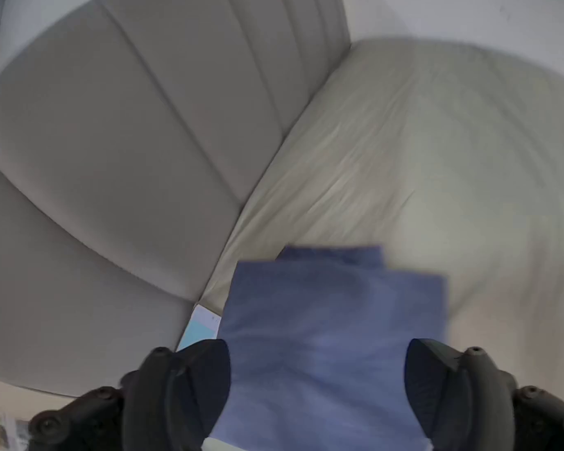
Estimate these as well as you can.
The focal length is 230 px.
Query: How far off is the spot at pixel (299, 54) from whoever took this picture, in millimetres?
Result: 381 mm.
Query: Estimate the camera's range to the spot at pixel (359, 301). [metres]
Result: 0.200 m.
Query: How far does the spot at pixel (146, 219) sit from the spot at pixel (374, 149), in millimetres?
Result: 326 mm.
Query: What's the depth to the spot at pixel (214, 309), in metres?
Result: 0.287 m.
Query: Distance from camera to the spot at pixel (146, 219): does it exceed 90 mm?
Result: Yes.
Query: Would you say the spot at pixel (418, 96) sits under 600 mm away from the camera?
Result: Yes.
